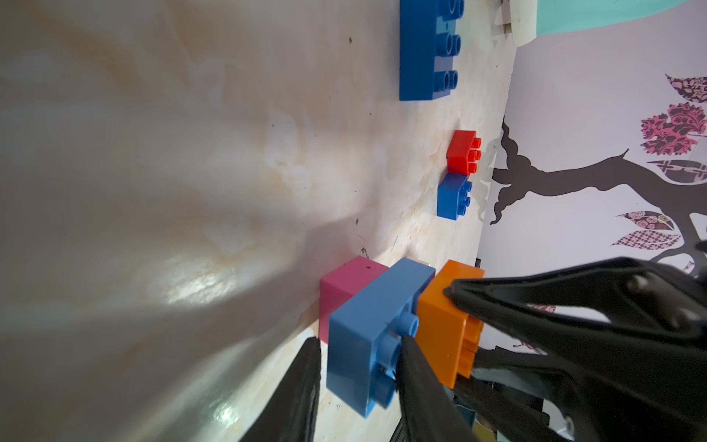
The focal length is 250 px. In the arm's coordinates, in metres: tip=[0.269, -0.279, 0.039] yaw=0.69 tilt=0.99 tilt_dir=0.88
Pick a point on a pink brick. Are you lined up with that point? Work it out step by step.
Pink brick: at (345, 286)
Spot straight below the gripper: (355, 352)
Error right in the picture ~ 0.012 m (measured in the arm's xy plane; from this camera angle, the point appears left of the landing spot)
Error up in the picture ~ 0.016 m
Picture right, in the arm's axes = (cos(yaw), sin(yaw)) = (cos(0.69), sin(0.69)) = (0.771, 0.637)
Picture up, in the arm's axes = (-sin(yaw), cos(yaw)) = (-0.637, 0.771)
Move = error right * picture right + error up * picture up = 0.012 * (0.771, 0.637) + 0.016 * (-0.637, 0.771) = (-0.001, 0.020) m
New position = tip + move = (0.269, -0.279) + (-0.001, 0.020) = (0.268, -0.259) m
Length of the move = sqrt((-0.001)**2 + 0.020**2) = 0.02002 m
Lined up (within 0.02 m)? 0.02002 >= 0.02, so no
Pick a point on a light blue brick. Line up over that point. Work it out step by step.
Light blue brick: at (367, 336)
Spot straight below the gripper: (355, 352)
Error right in the picture ~ -0.007 m (measured in the arm's xy plane; from this camera angle, the point appears right of the landing spot)
Error up in the picture ~ 0.017 m
Picture right, in the arm's axes = (cos(yaw), sin(yaw)) = (cos(0.69), sin(0.69)) = (0.771, 0.637)
Picture up, in the arm's axes = (-sin(yaw), cos(yaw)) = (-0.637, 0.771)
Move = error right * picture right + error up * picture up = -0.007 * (0.771, 0.637) + 0.017 * (-0.637, 0.771) = (-0.016, 0.009) m
New position = tip + move = (0.269, -0.279) + (-0.016, 0.009) = (0.253, -0.270) m
Length of the move = sqrt((-0.016)**2 + 0.009**2) = 0.018 m
Lined up to begin with (within 0.02 m)? 0.018 < 0.02, so yes
